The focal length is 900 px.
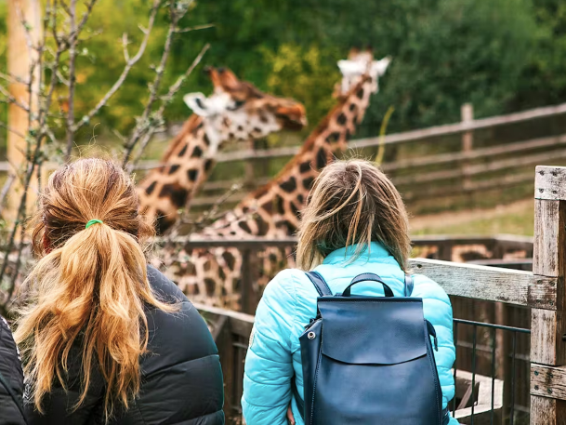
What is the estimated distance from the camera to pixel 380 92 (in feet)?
56.1

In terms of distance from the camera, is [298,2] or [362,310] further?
[298,2]

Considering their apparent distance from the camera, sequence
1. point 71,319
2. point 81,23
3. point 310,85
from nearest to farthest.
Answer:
point 71,319 < point 81,23 < point 310,85

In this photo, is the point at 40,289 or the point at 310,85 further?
the point at 310,85

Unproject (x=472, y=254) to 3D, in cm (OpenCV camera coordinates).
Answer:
(151, 33, 709)

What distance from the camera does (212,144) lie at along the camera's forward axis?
29.5 ft

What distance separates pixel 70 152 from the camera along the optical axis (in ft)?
14.5

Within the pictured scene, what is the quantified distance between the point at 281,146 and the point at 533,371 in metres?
15.2

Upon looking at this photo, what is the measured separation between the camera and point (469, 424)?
11.2 ft

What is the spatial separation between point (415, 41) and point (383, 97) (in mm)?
1197

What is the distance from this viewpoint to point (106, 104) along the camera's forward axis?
455cm

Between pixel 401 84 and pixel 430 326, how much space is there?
14.9 m

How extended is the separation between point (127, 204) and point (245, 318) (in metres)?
1.68

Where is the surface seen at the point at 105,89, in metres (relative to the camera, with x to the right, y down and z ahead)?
(-3.59, -2.48, 18.16)

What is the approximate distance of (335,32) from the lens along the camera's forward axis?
677 inches

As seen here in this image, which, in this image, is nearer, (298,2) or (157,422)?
(157,422)

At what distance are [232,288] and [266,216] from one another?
1506mm

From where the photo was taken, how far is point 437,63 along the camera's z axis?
667 inches

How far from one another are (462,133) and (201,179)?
7369mm

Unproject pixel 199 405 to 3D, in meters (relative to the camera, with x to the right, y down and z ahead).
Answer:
(-0.21, 0.49, 2.25)

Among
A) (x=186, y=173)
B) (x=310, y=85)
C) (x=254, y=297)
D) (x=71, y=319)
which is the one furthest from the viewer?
(x=310, y=85)

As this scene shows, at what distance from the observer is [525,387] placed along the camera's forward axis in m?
4.90

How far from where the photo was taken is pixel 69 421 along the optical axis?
217 cm
